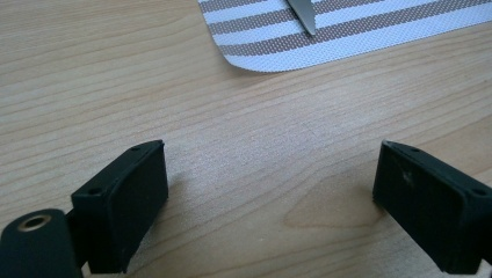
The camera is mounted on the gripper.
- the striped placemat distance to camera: 0.14 meters
